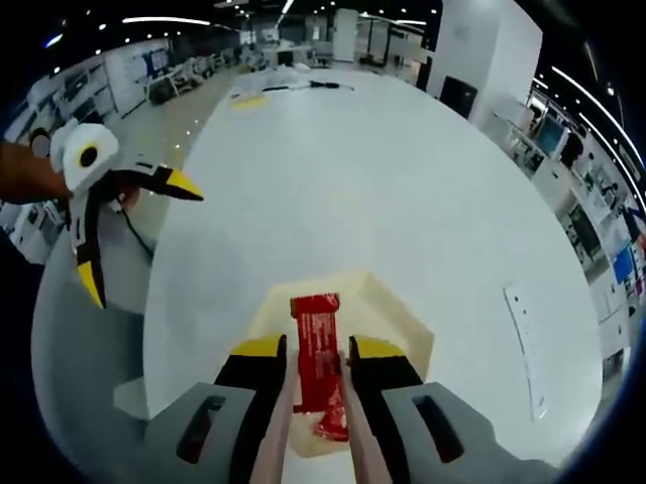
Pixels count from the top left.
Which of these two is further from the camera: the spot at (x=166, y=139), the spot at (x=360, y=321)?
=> spot at (x=166, y=139)
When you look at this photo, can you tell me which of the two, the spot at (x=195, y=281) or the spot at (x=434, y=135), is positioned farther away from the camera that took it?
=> spot at (x=434, y=135)
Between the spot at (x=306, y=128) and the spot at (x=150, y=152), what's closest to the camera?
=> spot at (x=306, y=128)
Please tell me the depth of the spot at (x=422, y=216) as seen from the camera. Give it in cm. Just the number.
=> 35.1
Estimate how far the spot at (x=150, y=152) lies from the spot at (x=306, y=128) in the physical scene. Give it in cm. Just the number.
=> 303.2
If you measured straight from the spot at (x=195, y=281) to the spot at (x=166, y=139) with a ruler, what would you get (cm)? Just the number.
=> 339.2
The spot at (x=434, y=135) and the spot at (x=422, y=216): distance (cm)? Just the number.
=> 42.7
